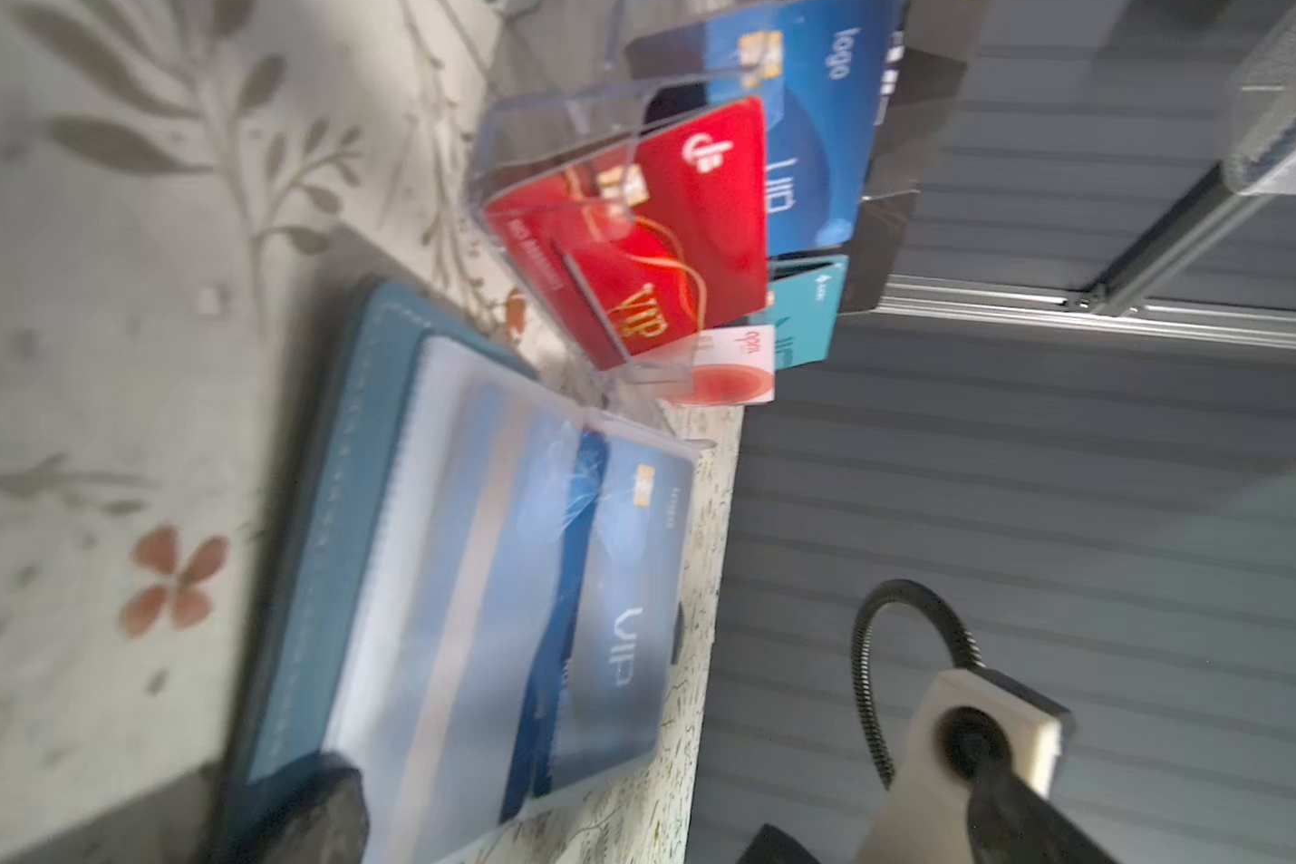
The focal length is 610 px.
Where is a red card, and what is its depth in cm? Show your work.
Position in the image: (653, 221)
Edge pixels: (532, 287), (762, 200)
Size in the image = √((762 − 532)² + (287 − 200)²) = 246 px
Actual size ≈ 5.6 cm
Depth = focal length × actual size / size in the image = 610 × 5.6 / 246 = 13.9 cm
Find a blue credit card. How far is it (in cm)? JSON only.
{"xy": [810, 40], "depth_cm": 12.2}
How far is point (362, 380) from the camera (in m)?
0.087
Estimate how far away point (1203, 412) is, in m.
0.756
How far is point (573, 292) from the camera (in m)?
0.149
